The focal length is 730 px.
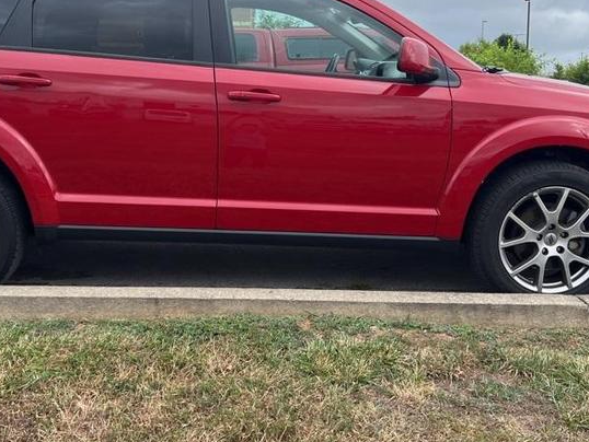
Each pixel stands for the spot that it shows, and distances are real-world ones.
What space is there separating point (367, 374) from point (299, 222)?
1.19 metres

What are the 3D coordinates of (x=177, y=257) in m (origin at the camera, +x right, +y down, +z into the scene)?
(-0.76, 0.24, 4.73)

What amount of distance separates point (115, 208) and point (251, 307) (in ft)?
3.10

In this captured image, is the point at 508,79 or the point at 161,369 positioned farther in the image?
the point at 508,79

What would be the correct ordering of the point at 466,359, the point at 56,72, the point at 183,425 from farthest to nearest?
the point at 56,72 > the point at 466,359 > the point at 183,425

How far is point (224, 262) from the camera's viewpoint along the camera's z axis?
15.3 ft

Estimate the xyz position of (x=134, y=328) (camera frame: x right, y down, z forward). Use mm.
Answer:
(-671, 449, 3038)

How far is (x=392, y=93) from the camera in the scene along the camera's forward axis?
3670 millimetres

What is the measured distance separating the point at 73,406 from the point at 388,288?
7.15ft

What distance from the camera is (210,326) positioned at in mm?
3072

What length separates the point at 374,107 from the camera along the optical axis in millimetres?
3648

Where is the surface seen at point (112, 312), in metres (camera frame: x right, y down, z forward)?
(-0.82, 0.41, 3.24)

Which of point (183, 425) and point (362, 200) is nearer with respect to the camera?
point (183, 425)

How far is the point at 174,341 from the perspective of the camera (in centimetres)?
291

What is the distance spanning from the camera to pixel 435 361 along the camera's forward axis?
2883 mm

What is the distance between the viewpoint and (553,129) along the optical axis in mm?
3702

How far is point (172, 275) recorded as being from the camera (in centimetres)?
433

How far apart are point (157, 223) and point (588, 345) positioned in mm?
2090

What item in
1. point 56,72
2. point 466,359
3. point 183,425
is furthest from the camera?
point 56,72

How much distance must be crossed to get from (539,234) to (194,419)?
2174mm

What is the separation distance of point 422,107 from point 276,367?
1.60 meters

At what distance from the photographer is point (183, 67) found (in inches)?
143
